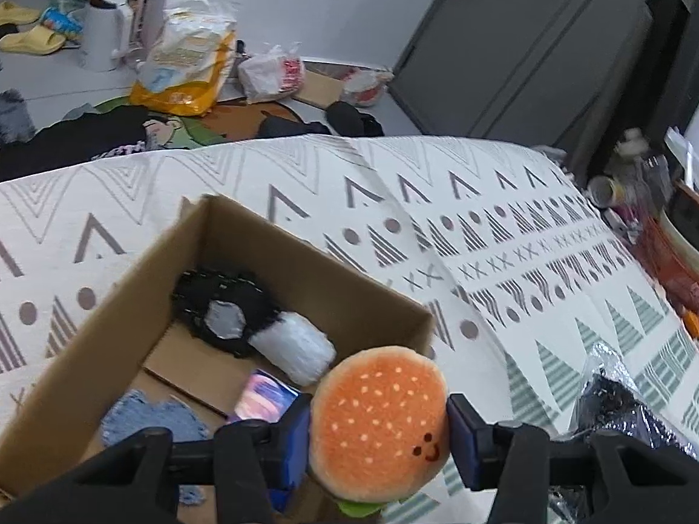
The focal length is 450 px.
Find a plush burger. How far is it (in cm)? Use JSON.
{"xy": [379, 426], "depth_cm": 12.4}
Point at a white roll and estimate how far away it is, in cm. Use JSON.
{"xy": [294, 347], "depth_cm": 26.5}
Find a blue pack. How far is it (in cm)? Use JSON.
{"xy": [267, 399], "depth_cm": 24.6}
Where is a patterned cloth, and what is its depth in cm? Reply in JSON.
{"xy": [297, 196], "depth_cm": 39.8}
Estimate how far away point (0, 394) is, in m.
0.20
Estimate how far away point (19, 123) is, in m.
0.77
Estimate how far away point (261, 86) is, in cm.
116.2
